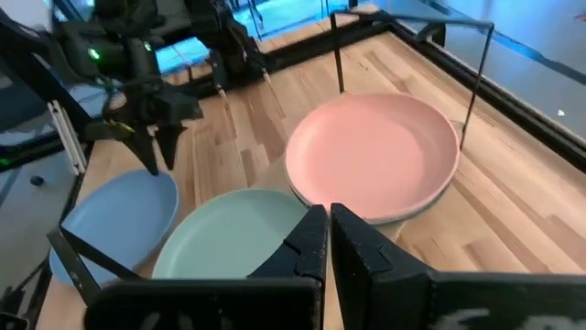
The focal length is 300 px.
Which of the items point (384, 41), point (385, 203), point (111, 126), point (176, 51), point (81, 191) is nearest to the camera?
point (385, 203)

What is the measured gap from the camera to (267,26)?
297.0 centimetres

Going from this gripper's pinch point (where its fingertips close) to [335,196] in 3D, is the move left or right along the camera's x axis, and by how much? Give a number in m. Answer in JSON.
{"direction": "right", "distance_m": 0.029}

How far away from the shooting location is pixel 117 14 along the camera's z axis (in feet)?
1.242

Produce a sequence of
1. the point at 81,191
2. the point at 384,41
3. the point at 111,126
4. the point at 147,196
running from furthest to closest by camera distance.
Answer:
the point at 384,41 > the point at 81,191 > the point at 147,196 > the point at 111,126

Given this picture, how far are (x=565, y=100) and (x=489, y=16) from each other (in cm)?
110.3

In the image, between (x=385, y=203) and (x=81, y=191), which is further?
(x=81, y=191)

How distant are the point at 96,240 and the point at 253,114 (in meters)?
0.342

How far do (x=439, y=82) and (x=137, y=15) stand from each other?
1.619 feet

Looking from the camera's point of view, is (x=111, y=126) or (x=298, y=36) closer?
(x=111, y=126)

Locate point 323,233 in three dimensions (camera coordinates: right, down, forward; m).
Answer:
(0.007, 0.018, 0.079)

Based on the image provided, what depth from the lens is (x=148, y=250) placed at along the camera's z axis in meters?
0.413

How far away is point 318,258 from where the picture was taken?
6.6 cm

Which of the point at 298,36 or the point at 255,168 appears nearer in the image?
the point at 255,168

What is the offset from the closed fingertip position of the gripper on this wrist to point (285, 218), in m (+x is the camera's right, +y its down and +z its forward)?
(-0.026, 0.043, 0.235)

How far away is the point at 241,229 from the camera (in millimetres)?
355

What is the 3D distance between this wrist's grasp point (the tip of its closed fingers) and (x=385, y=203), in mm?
211

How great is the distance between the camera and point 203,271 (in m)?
0.331

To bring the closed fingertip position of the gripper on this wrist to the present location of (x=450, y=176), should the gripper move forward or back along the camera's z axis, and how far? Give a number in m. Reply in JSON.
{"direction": "forward", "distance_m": 0.173}

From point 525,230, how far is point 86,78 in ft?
1.810

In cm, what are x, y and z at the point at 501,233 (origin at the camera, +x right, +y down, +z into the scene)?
(23.2, 7.8, 33.9)

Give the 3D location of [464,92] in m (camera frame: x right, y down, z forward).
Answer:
(0.283, -0.125, 0.505)

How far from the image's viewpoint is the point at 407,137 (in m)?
0.356

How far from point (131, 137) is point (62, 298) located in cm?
24.0

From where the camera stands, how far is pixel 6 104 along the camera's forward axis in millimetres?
1785

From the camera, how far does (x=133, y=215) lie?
0.475 m

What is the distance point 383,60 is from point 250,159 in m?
0.349
